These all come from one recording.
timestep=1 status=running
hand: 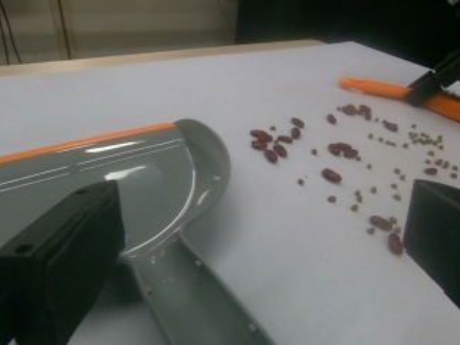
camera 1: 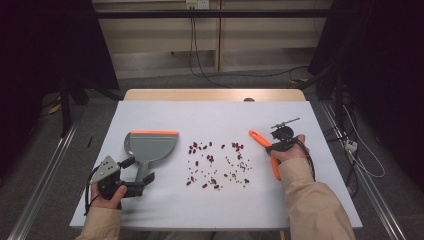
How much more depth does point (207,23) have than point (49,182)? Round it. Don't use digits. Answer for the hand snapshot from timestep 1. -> One hundred forty centimetres
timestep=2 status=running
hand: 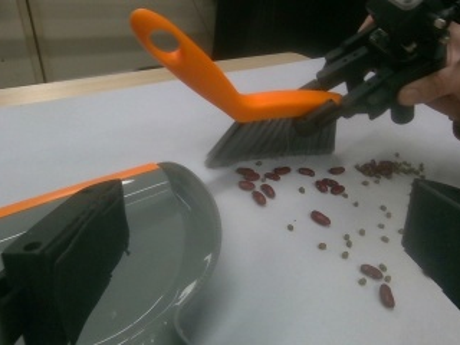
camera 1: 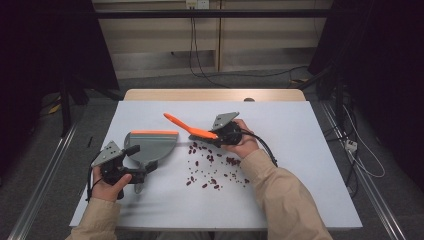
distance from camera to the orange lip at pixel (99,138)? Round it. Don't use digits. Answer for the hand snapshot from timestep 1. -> Twenty-five centimetres
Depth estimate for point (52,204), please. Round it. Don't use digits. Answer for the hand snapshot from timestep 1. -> Nineteen centimetres
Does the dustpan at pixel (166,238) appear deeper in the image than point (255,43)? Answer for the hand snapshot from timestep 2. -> No
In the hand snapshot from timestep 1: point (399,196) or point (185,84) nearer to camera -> Point (399,196)
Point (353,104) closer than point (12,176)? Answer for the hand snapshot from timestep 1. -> No
